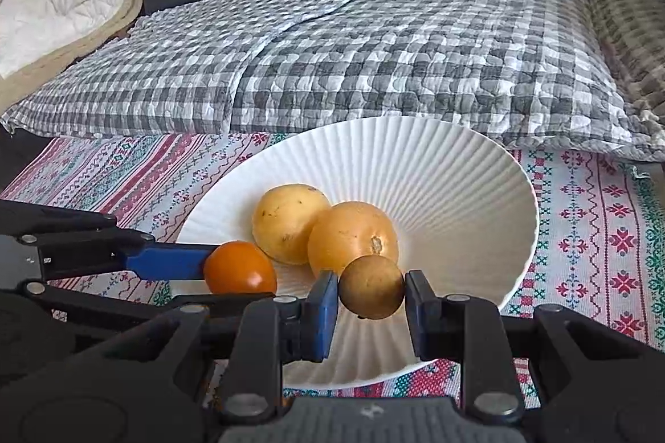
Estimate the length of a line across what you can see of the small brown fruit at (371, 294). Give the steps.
Physical span ≈ 2.2 cm
Edge pixels: (371, 255), (371, 319)
Apparent span = 319 - 255 = 64 px
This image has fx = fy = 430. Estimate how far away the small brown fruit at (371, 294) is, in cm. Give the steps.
Depth = focal length · physical span / apparent span = 430 · 2.2 / 64 = 14.8 cm
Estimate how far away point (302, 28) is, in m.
0.478
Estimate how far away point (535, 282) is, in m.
0.218
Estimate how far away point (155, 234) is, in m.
0.311
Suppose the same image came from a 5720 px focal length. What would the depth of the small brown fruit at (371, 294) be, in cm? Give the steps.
Depth = focal length · physical span / apparent span = 5720 · 2.2 / 64 = 196.6 cm
